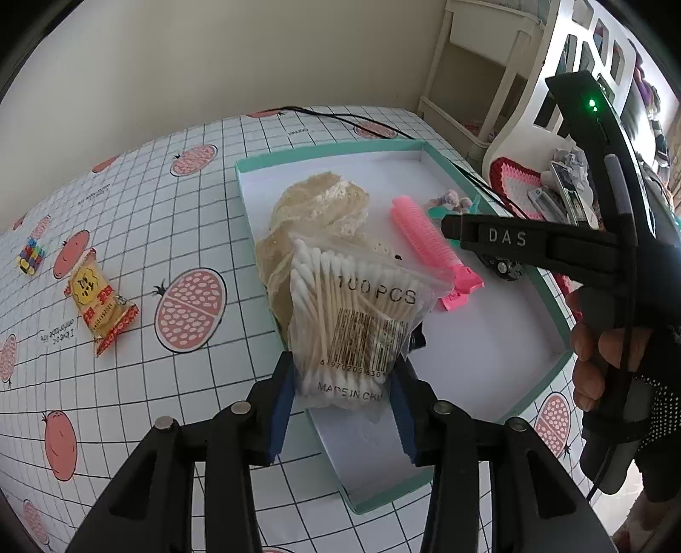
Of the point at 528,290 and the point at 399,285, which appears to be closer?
the point at 399,285

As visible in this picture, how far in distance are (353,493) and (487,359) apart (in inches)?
5.57

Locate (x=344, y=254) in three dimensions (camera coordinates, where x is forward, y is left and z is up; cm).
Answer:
(12.3, -0.2, 1.8)

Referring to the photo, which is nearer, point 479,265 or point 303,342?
point 303,342

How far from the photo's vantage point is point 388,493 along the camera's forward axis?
116 millimetres

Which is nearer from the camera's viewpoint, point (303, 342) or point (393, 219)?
point (303, 342)

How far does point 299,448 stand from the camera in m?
0.141

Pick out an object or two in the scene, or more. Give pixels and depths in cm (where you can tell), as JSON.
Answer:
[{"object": "cream lace cloth", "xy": [319, 208]}, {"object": "teal-rimmed white tray", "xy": [332, 149], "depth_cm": 25.0}, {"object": "small colourful block", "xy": [33, 255]}, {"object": "yellow snack packet", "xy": [96, 297]}]

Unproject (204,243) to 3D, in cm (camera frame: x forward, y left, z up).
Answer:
(20.6, 11.9, 4.3)

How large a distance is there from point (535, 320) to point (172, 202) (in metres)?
0.393

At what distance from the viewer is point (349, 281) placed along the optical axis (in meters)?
0.117

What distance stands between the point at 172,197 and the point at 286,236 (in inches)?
7.65

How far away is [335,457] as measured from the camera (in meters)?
0.139

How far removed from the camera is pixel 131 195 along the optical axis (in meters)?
0.230

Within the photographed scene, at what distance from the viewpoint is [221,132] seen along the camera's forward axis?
0.301m

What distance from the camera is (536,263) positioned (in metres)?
0.085

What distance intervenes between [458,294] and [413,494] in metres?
0.152

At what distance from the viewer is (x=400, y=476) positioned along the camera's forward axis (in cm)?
13.6
